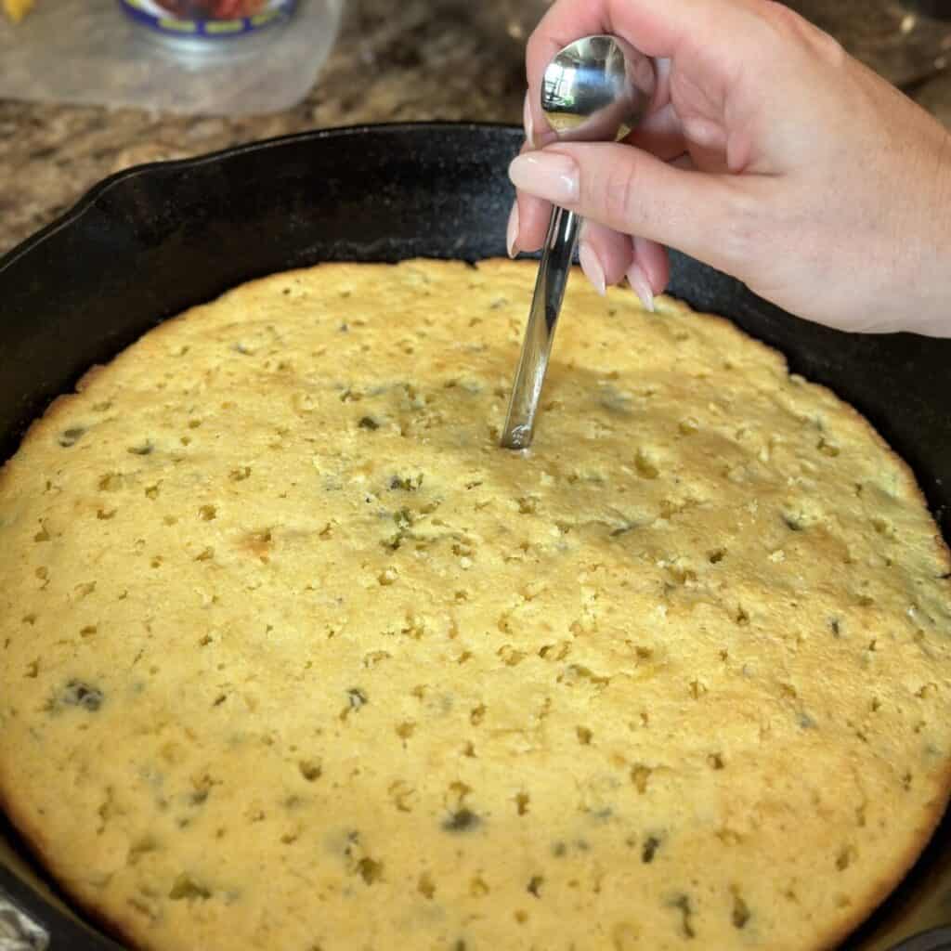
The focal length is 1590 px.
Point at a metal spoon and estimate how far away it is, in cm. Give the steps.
Location: (573, 113)
Edge pixels: (511, 447), (610, 36)
Apparent size = √((610 − 511)² + (447 − 36)²) = 423 px
Real size ≈ 11.5 cm
Distance from the camera = focal length × real size ÷ apparent size = 1590 × 11.5 ÷ 423 = 43.2 cm
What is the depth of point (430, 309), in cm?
53.7
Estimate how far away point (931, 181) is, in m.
0.415
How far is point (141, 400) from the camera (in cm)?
49.8
